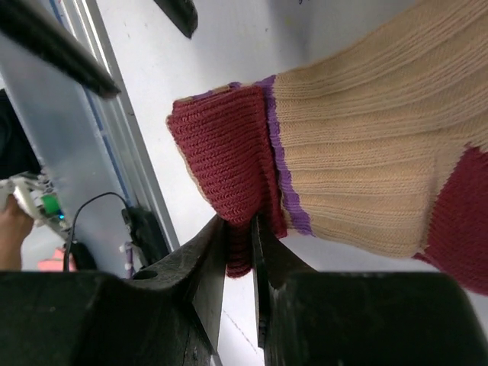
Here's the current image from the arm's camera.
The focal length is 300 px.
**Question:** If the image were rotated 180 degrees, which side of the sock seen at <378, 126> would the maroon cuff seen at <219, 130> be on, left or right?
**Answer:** right

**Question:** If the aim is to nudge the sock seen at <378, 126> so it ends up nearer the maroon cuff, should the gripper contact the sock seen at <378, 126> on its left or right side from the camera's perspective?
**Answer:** right

